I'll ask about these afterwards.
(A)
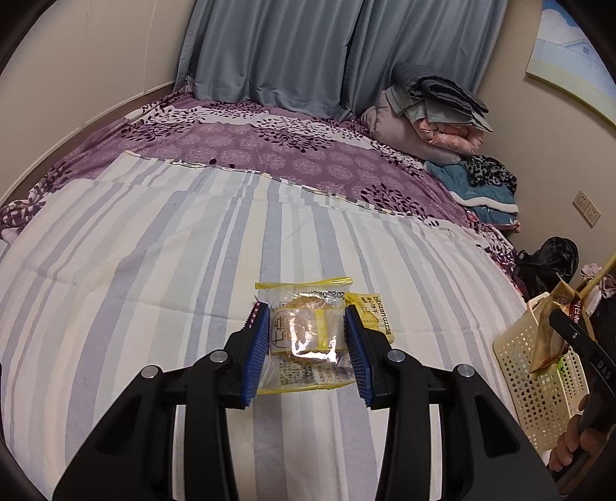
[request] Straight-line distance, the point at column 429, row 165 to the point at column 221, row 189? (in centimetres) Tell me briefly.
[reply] That's roughly 105.7 centimetres.
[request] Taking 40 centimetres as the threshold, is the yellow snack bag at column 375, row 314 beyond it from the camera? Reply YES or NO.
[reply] NO
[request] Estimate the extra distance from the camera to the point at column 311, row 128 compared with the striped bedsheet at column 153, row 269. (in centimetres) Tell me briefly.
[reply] About 75.5 centimetres.
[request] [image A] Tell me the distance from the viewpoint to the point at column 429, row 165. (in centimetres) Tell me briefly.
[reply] The camera is 106.1 centimetres from the point at column 429, row 165.
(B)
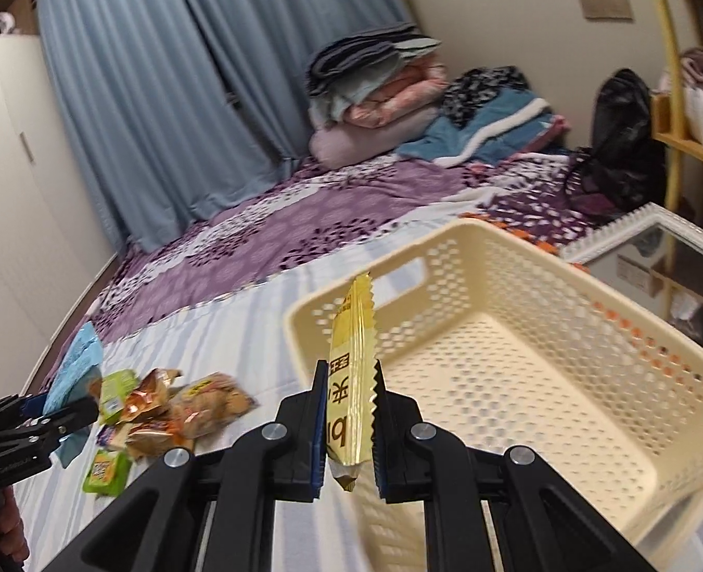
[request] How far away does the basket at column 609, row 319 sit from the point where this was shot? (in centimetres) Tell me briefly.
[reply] Maybe 15.2 centimetres.
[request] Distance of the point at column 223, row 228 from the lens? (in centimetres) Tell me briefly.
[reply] Estimated at 121.3 centimetres.
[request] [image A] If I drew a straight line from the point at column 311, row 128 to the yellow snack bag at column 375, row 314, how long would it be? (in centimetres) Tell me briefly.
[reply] 98.7 centimetres
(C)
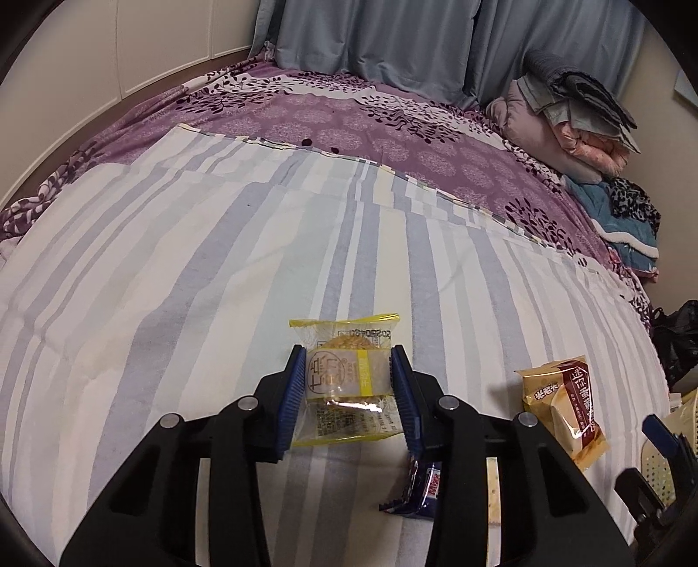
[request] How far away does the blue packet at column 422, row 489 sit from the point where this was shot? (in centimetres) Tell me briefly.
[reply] 10.6 centimetres.
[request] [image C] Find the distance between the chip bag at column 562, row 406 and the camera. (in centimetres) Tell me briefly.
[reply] 12.1 centimetres, roughly.
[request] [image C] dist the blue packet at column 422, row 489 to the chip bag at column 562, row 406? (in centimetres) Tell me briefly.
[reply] Just about 10.8 centimetres.
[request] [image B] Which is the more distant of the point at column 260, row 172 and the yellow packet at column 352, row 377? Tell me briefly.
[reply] The point at column 260, row 172 is the more distant one.
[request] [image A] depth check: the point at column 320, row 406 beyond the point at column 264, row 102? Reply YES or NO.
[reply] NO
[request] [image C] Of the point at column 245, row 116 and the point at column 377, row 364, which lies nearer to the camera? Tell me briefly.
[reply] I'd say the point at column 377, row 364.
